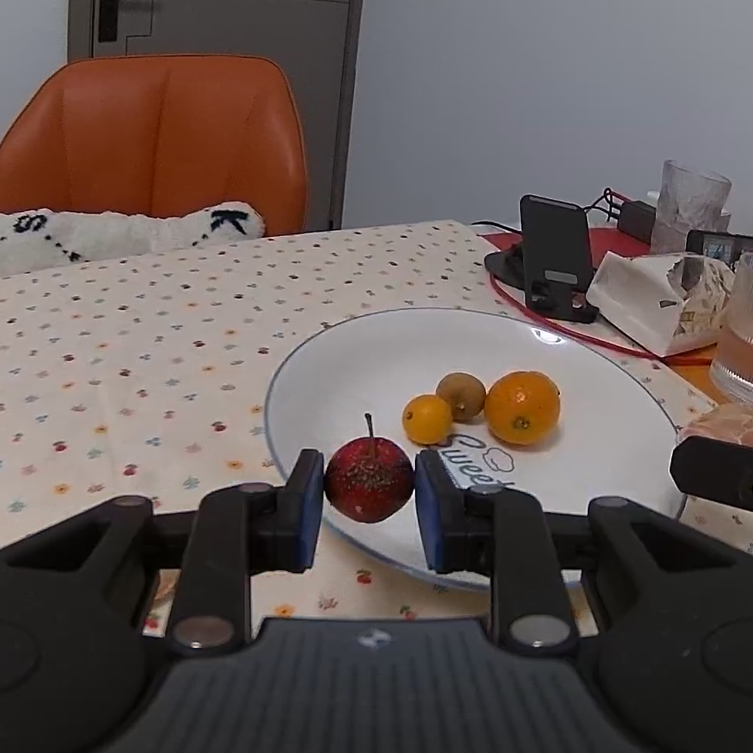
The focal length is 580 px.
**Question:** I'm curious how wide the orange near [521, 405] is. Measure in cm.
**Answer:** 4

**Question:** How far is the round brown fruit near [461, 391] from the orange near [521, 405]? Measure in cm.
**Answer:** 3

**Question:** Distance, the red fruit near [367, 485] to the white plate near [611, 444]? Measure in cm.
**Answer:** 20

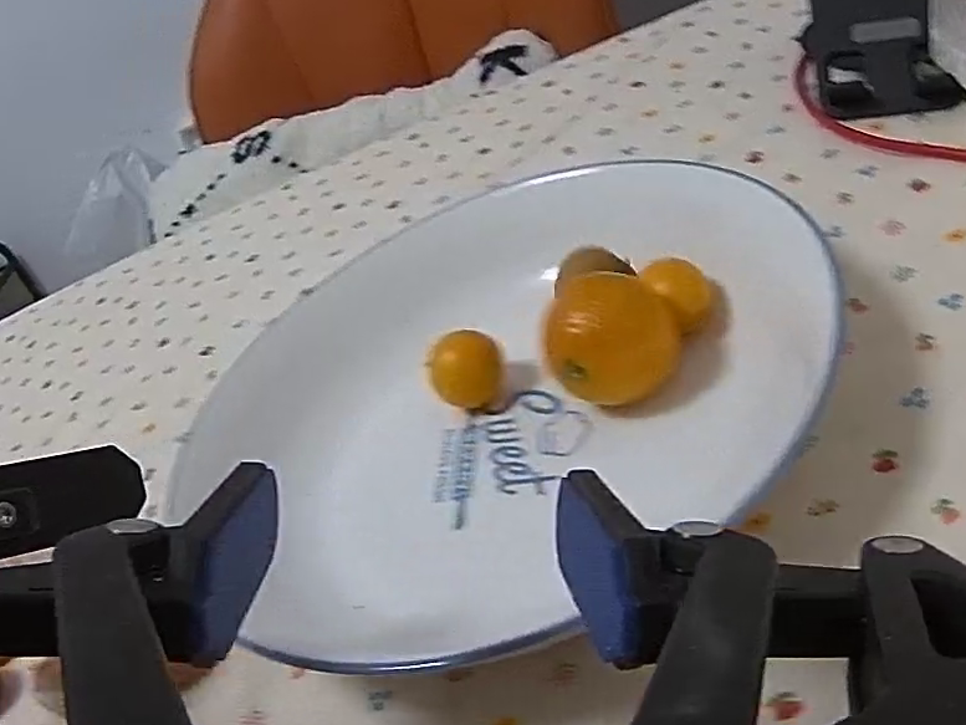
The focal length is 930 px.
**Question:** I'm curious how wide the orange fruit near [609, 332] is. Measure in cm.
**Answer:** 4

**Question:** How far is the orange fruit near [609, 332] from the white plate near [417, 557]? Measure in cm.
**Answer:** 8

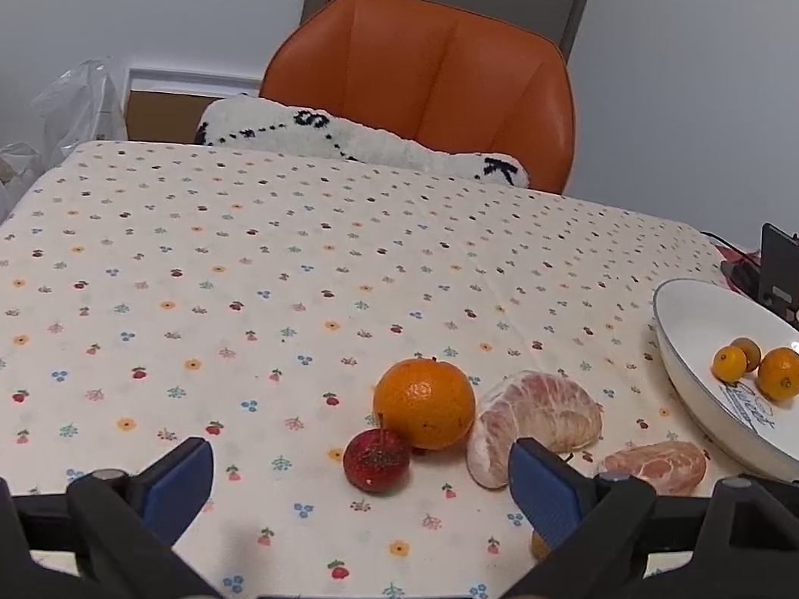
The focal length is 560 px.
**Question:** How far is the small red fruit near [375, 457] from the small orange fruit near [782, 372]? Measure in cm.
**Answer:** 31

